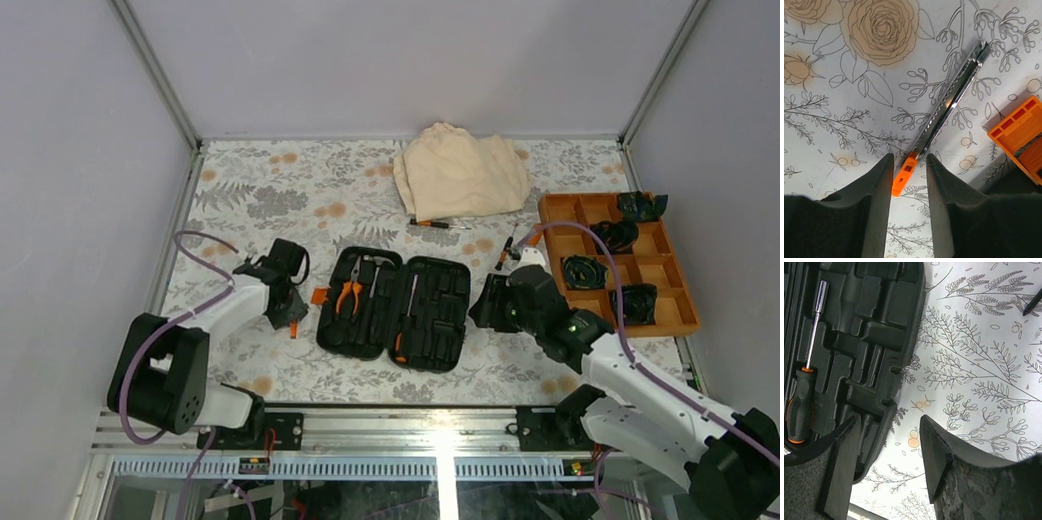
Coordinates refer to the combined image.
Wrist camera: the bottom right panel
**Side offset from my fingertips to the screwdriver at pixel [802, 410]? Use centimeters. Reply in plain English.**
10.6 cm left or so.

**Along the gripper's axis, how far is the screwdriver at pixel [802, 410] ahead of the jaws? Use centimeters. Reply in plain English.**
Close to 6.5 cm.

